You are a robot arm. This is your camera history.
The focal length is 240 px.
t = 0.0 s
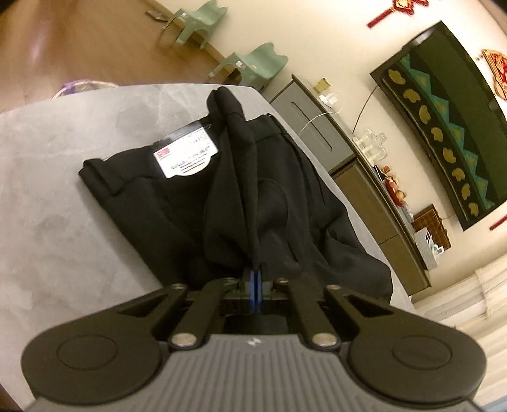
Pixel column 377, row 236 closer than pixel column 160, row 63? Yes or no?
no

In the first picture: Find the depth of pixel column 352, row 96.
4.7 feet

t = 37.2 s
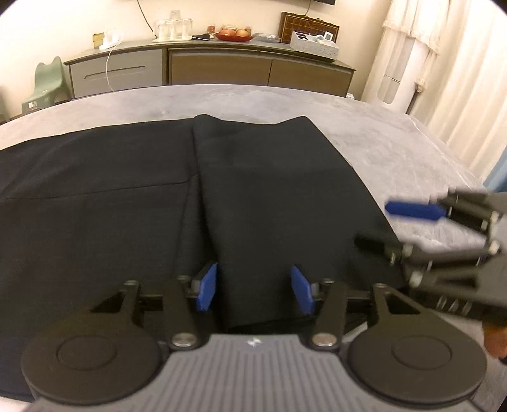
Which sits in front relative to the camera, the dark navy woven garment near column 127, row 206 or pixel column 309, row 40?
the dark navy woven garment near column 127, row 206

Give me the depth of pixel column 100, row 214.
0.6 feet

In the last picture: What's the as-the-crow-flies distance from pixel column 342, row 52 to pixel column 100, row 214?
6.5 feet

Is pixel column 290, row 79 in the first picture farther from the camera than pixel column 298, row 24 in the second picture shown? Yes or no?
yes

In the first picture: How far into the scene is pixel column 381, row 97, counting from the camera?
4.4 feet

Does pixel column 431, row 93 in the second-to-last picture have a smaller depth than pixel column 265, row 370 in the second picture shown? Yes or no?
no

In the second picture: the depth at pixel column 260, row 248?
0.6 feet

